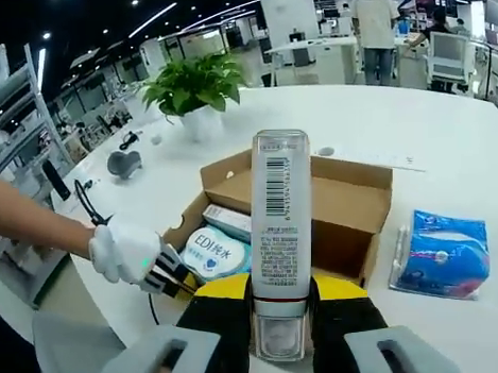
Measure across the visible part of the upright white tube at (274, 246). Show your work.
Real size ≈ 2.6 cm
Opposite edges: (252, 246), (310, 246)
Size in pixels = 310 - 252 = 58 px
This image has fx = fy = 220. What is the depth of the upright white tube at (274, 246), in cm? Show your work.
Depth = focal length · real size / size in pixels = 220 · 2.6 / 58 = 9.9 cm
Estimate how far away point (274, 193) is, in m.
0.10
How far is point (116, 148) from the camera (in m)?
1.05
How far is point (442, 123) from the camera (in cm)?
54.8
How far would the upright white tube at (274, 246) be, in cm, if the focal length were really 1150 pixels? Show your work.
Depth = focal length · real size / size in pixels = 1150 · 2.6 / 58 = 51.6 cm
